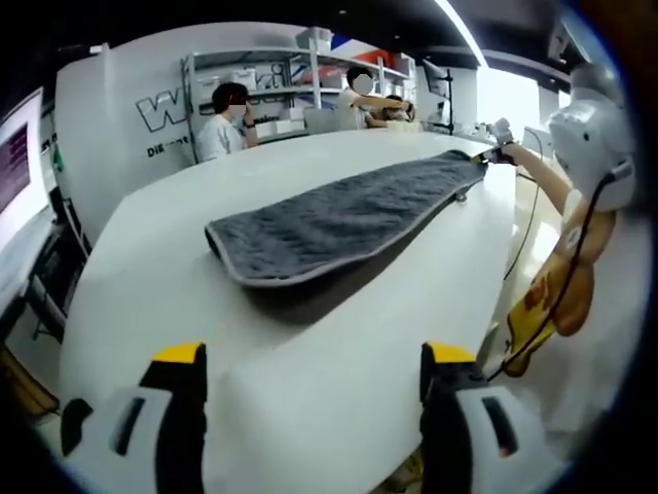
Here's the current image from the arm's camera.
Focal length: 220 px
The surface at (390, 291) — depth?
Maybe 17.6 centimetres.
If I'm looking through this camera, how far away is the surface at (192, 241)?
The depth is 27.2 centimetres.
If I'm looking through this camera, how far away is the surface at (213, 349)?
Close to 13.7 centimetres.
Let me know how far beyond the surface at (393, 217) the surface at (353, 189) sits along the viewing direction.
Looks like 7.9 centimetres.
